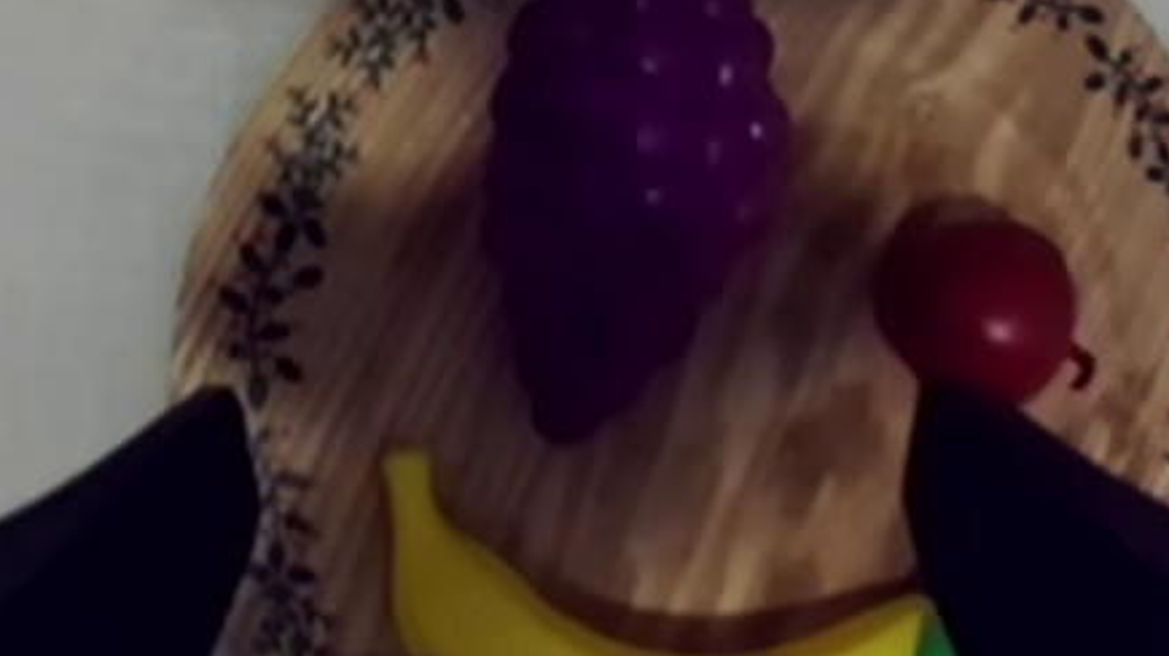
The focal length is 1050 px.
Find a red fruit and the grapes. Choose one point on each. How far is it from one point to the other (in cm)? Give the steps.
Red fruit: at (984, 302), depth ~ 24.5 cm
Grapes: at (632, 165), depth ~ 22.4 cm
Difference across the image ~ 9.3 cm
Depth difference = 24.5 - 22.4 = 2.1 cm
Straight-line distance = sqrt(difference across the image**2 + depth difference**2) = sqrt(9.3**2 + 2.1**2) = 9.5 cm
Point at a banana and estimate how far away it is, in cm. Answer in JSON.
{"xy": [498, 614], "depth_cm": 23.5}
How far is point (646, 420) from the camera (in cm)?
26.8
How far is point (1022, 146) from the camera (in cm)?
28.7
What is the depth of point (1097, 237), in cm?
28.9
